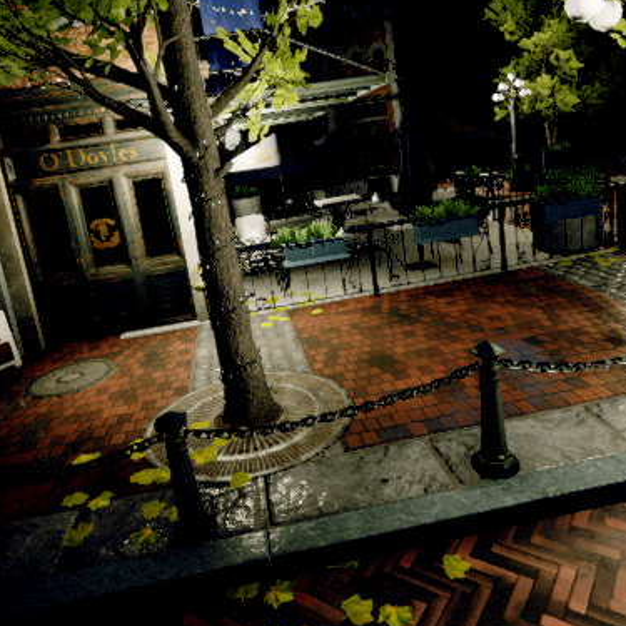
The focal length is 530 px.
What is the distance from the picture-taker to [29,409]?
5666mm

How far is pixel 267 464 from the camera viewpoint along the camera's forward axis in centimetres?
408

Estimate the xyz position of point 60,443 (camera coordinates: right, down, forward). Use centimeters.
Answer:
(-229, 115, 489)

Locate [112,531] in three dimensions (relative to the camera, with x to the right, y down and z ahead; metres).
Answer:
(-1.32, 1.41, 3.60)

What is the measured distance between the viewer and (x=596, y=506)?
348 cm

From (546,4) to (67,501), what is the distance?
70.9 ft

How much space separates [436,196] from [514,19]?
39.9 ft

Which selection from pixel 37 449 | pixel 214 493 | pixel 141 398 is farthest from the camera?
pixel 141 398

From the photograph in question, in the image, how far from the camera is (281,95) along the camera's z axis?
5.81 m

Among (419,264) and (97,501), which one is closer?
(97,501)

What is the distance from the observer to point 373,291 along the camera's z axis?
8077mm

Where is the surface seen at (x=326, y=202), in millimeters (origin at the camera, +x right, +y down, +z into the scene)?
(310, -2808, 13179)

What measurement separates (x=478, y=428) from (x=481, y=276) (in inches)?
172

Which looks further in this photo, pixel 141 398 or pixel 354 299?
pixel 354 299

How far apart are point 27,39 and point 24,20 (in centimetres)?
17

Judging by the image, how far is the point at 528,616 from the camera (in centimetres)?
285

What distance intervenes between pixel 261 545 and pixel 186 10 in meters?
3.86

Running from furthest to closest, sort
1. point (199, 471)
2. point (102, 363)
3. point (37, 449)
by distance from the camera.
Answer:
point (102, 363) > point (37, 449) > point (199, 471)

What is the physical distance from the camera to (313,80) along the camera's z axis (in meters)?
22.5

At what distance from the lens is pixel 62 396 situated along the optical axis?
590 centimetres

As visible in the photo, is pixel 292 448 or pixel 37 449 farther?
pixel 37 449

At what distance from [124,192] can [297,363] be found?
3.58 meters

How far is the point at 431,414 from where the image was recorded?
4520 mm
